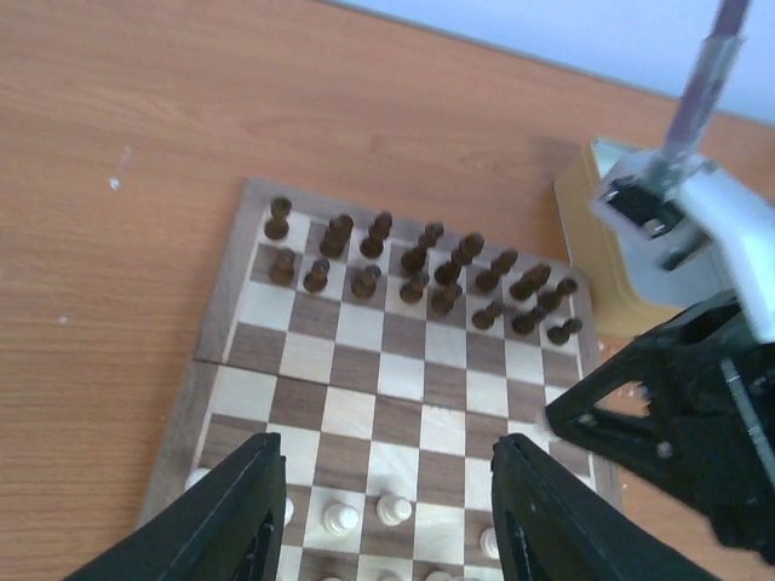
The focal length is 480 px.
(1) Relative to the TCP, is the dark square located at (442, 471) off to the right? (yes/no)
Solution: Yes
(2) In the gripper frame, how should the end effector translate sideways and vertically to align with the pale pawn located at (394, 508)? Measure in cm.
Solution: 0.3 right; 14.8 down
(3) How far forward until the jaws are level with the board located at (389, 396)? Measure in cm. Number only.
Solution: 17.0
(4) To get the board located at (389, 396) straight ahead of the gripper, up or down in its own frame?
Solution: down
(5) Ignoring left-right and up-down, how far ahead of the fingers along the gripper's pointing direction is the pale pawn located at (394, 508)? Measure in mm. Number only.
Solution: 116
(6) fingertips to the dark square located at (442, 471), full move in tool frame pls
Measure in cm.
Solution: 3.2 right; 14.6 down; 14.2 forward
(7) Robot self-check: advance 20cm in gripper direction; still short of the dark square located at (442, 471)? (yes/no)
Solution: No
